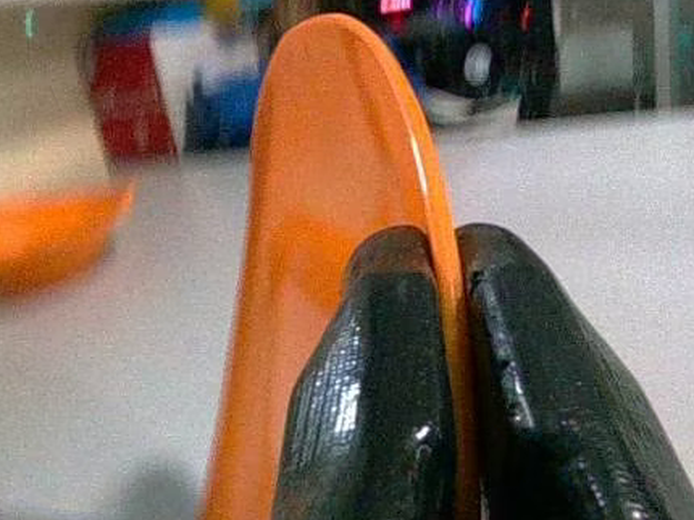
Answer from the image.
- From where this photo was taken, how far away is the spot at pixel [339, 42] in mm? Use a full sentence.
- The spot at pixel [339, 42] has a depth from the camera of 139 mm.
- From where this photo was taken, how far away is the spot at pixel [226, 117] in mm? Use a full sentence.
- The spot at pixel [226, 117] has a depth from the camera of 952 mm.
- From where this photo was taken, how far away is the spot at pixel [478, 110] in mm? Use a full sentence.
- The spot at pixel [478, 110] has a depth from the camera of 916 mm.
